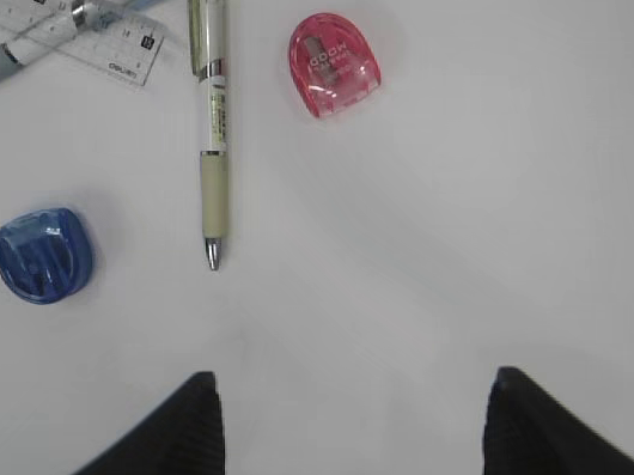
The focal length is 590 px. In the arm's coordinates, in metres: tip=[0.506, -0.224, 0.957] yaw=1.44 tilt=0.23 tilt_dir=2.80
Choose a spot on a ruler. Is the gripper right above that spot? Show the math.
Ruler: pixel (122, 47)
Going straight down, the gripper lands at: (328, 244)
Gap right in the picture ≈ -0.091 m
Gap up in the picture ≈ 0.090 m
Picture right, in the arm's axes = (cos(yaw), sin(yaw)) = (cos(1.44), sin(1.44)) = (0.130, 0.991)
Picture up, in the arm's axes = (-sin(yaw), cos(yaw)) = (-0.991, 0.130)
Move = gap right × picture right + gap up × picture up = -0.091 × (0.130, 0.991) + 0.090 × (-0.991, 0.130) = (-0.101, -0.078) m
New position = tip + move = (0.506, -0.224) + (-0.101, -0.078) = (0.405, -0.302) m
Length of the move = √((-0.101)² + (-0.078)²) = 0.128 m
Lined up (within 0.02 m)? 0.128 ≥ 0.02, so no
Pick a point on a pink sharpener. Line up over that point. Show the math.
Pink sharpener: pixel (335, 69)
Going straight down, the gripper lands at: (328, 244)
Gap right in the picture ≈ 0.004 m
Gap up in the picture ≈ 0.080 m
Picture right, in the arm's axes = (cos(yaw), sin(yaw)) = (cos(1.44), sin(1.44)) = (0.130, 0.991)
Picture up, in the arm's axes = (-sin(yaw), cos(yaw)) = (-0.991, 0.130)
Move = gap right × picture right + gap up × picture up = 0.004 × (0.130, 0.991) + 0.080 × (-0.991, 0.130) = (-0.079, 0.014) m
New position = tip + move = (0.506, -0.224) + (-0.079, 0.014) = (0.427, -0.210) m
Length of the move = √((-0.079)² + 0.014²) = 0.080 m
Lined up already (within 0.02 m)? 0.080 ≥ 0.02, so no
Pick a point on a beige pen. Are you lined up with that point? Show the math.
Beige pen: pixel (215, 163)
Going straight down, the gripper lands at: (328, 244)
Gap right in the picture ≈ -0.052 m
Gap up in the picture ≈ 0.040 m
Picture right, in the arm's axes = (cos(yaw), sin(yaw)) = (cos(1.44), sin(1.44)) = (0.130, 0.991)
Picture up, in the arm's axes = (-sin(yaw), cos(yaw)) = (-0.991, 0.130)
Move = gap right × picture right + gap up × picture up = -0.052 × (0.130, 0.991) + 0.040 × (-0.991, 0.130) = (-0.046, -0.046) m
New position = tip + move = (0.506, -0.224) + (-0.046, -0.046) = (0.460, -0.270) m
Length of the move = √((-0.046)² + (-0.046)²) = 0.065 m
Lined up (within 0.02 m)? 0.065 ≥ 0.02, so no
